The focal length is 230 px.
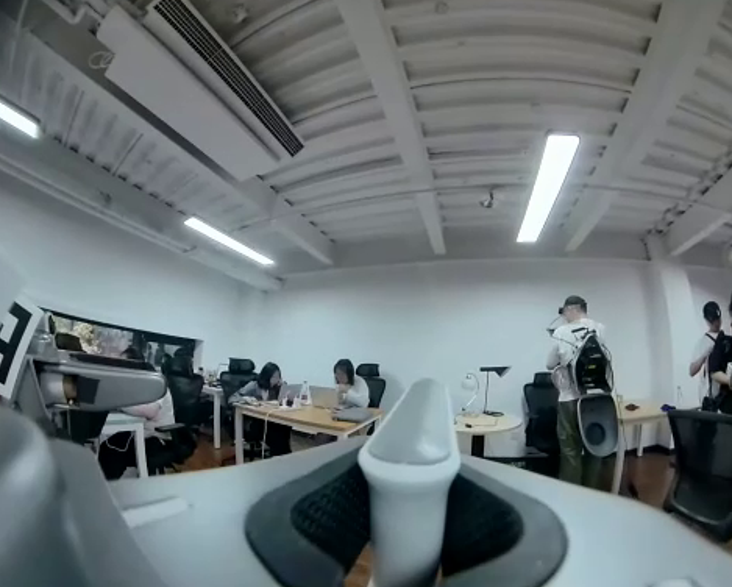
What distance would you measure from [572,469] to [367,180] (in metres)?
3.060

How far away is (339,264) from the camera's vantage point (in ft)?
11.646

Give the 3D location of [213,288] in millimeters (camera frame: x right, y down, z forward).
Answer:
(-2515, -138, 3674)

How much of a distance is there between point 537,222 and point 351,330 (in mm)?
2524

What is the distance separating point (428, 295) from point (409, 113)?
2068 mm

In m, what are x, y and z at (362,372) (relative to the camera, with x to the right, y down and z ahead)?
(-0.058, 0.974, 2.828)

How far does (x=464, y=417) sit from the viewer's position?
1.680 m

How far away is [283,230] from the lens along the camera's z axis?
2.744 meters

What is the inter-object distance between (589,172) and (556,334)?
156.6 centimetres

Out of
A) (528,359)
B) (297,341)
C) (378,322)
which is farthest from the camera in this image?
(297,341)

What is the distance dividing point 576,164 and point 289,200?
2.933 m

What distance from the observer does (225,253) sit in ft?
10.320

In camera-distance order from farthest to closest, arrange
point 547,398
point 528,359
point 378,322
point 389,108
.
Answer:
point 378,322 → point 528,359 → point 547,398 → point 389,108

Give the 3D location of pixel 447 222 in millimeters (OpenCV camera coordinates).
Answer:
(968, -896, 2744)

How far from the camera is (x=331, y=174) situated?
2.204 meters

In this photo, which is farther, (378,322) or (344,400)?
(378,322)

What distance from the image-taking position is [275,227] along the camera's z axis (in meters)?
2.662

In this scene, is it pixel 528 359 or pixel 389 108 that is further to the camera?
pixel 528 359

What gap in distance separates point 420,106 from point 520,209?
5.295 ft

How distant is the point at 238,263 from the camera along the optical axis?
334.5 centimetres

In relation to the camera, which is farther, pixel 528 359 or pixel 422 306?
pixel 422 306

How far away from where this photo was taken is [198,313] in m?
3.417

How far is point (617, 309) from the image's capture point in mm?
1849
